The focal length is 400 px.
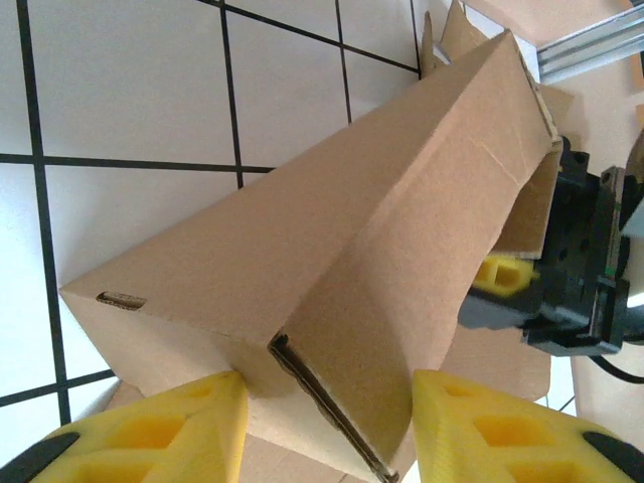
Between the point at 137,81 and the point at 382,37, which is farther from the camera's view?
the point at 382,37

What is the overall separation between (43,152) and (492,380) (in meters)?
0.422

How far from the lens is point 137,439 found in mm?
71

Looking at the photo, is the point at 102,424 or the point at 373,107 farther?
the point at 373,107

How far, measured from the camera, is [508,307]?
17.9 cm

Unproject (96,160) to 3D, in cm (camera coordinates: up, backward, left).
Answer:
(4.0, -18.9, 10.7)

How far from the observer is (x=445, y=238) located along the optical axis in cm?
10.8

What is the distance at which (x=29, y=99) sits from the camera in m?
0.174

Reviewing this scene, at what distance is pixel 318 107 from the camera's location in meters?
0.284

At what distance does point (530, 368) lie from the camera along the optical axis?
460 millimetres

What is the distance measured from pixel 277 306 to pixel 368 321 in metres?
0.021

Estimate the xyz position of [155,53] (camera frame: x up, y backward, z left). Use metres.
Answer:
(0.102, -0.211, 0.088)

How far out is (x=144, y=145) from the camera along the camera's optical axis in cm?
20.4

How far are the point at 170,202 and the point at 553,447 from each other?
19.7 cm

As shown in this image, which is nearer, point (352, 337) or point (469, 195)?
point (352, 337)

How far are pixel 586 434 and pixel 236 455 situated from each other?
0.218 ft

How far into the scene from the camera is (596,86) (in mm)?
543

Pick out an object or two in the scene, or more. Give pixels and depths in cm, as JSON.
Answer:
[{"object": "doubled cardboard wall", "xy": [342, 302], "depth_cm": 8.0}]
